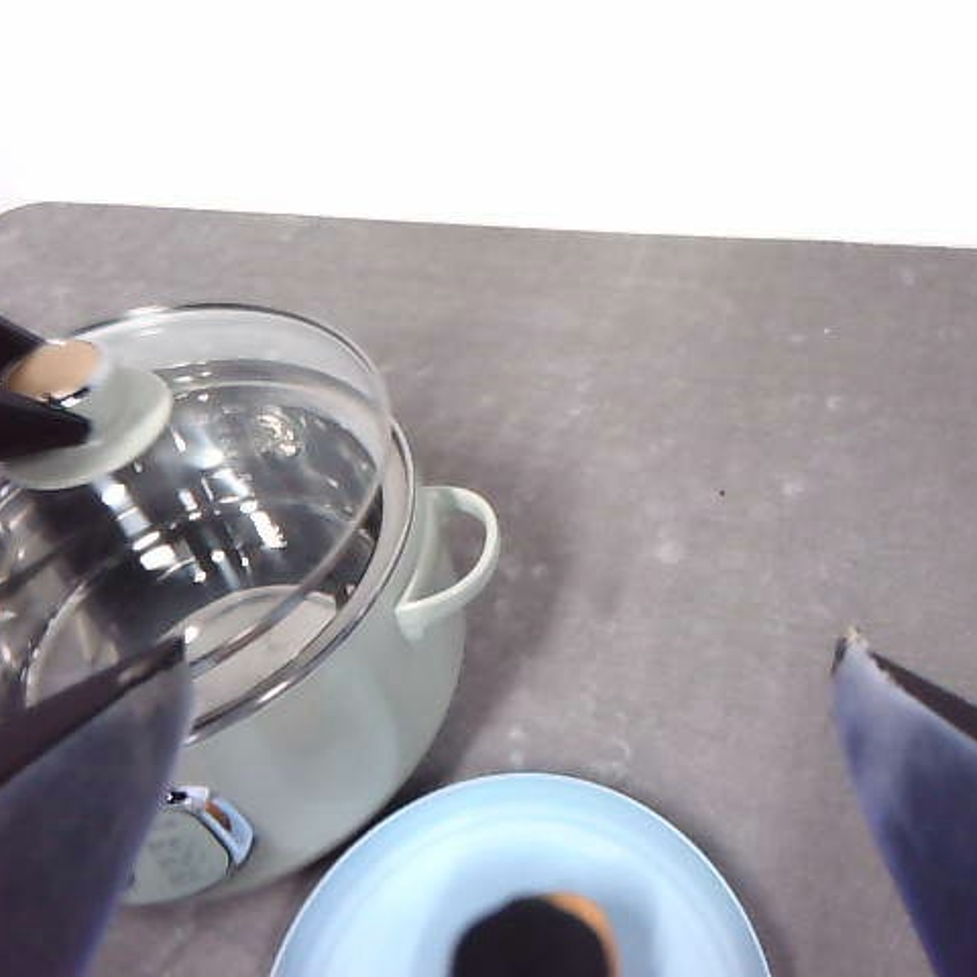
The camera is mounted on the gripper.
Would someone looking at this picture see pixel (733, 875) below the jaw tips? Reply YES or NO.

YES

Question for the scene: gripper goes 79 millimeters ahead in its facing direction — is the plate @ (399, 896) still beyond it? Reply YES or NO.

YES

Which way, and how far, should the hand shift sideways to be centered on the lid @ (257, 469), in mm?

137 to the left

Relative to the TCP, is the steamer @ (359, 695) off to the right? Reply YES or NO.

NO

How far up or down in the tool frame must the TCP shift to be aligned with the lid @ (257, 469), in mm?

97 down

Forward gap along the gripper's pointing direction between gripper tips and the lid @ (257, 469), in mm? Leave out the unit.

347

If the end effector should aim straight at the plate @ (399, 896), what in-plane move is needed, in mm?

50 to the left / 242 down

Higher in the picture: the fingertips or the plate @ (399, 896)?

the fingertips

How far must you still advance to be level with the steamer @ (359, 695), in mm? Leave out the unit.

198

